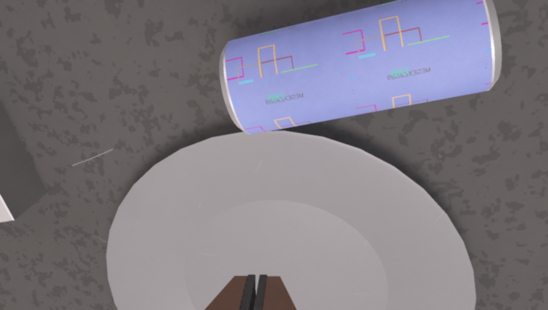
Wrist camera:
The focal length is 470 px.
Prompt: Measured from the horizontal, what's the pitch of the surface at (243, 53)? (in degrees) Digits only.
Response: 54

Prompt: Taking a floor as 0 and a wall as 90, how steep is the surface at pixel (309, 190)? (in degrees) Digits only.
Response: 17

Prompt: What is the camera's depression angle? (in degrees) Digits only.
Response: 63

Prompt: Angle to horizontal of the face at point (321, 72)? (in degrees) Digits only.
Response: 13

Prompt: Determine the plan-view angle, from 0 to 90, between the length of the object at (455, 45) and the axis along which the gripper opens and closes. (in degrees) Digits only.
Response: 14

